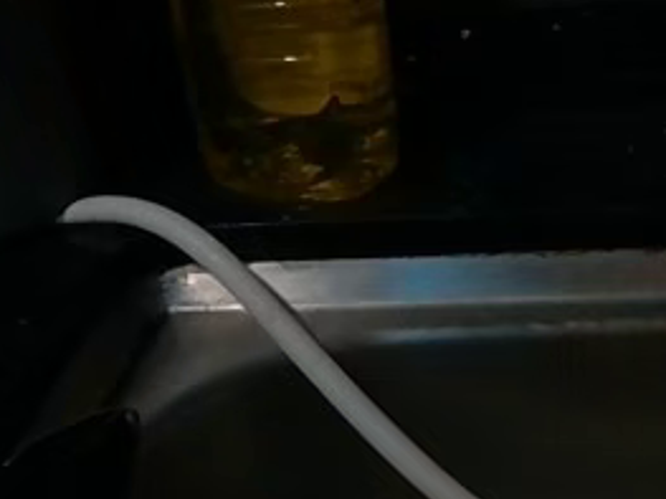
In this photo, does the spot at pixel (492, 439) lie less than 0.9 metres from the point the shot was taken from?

Yep

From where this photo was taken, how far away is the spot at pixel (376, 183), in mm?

Looks like 416 millimetres.

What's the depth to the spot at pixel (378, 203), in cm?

About 40.7 centimetres from the camera.

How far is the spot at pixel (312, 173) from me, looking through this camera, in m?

The spot at pixel (312, 173) sits about 0.415 metres away.

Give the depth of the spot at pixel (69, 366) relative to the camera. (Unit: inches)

I'd say 13.8 inches.

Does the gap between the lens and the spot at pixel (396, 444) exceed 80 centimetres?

Nope

